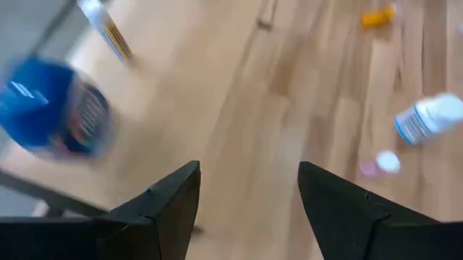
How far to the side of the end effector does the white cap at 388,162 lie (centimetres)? right by 19.4
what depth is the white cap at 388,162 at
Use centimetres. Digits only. 30.7
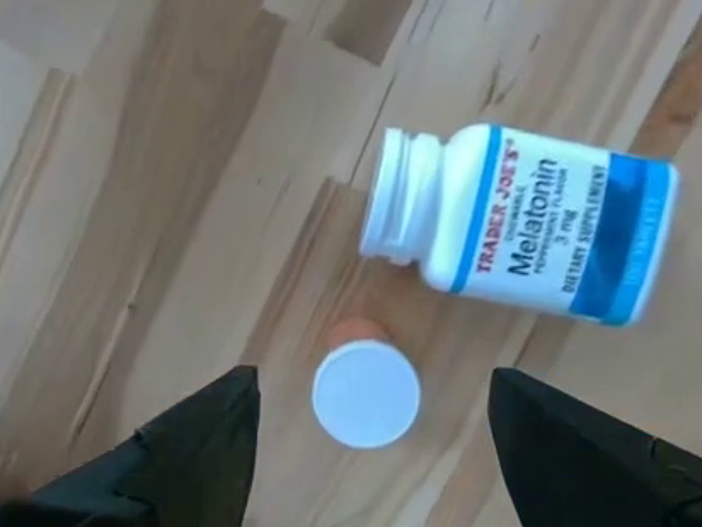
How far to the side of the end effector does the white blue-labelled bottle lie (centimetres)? right by 4.1
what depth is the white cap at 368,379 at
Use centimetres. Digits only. 14.7
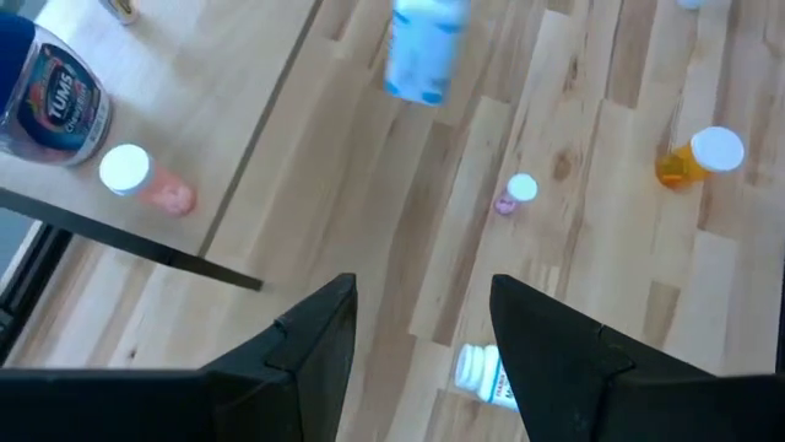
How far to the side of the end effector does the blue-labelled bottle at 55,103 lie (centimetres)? left by 21.0
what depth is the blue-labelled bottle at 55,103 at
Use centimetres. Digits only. 23.0
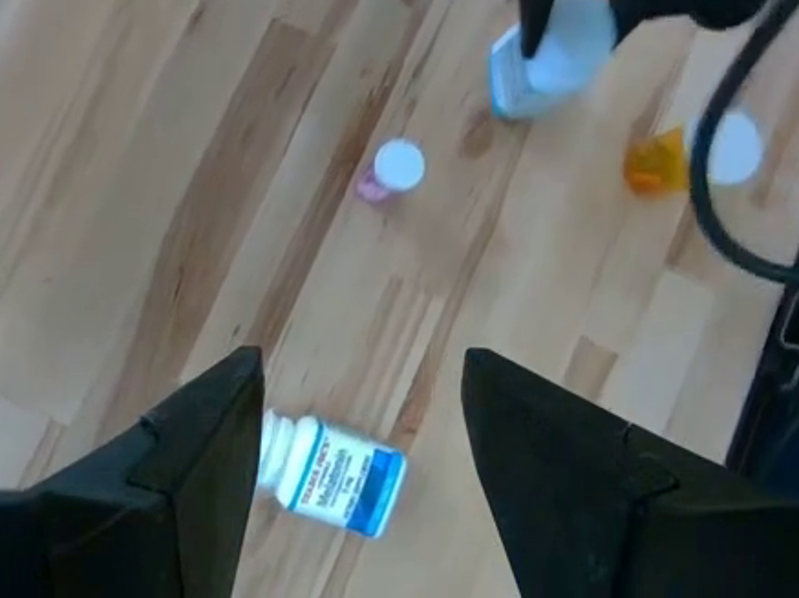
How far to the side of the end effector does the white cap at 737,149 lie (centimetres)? right by 23.2
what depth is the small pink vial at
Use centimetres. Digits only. 31.4
